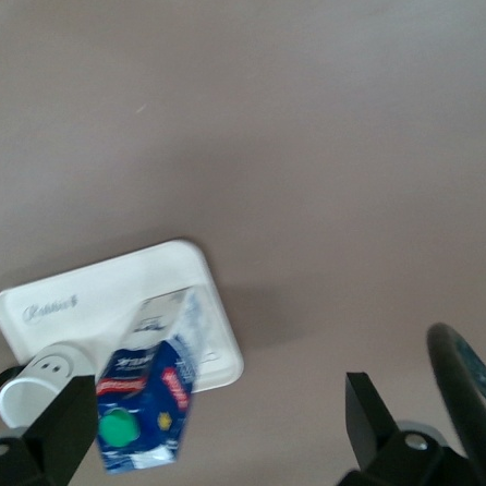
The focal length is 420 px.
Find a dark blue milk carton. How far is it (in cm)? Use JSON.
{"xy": [148, 377], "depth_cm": 40.0}
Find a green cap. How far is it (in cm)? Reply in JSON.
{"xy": [119, 428], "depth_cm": 37.2}
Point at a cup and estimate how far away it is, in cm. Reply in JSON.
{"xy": [24, 390], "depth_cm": 55.0}
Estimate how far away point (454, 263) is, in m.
0.519
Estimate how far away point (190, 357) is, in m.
0.480
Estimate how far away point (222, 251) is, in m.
0.537
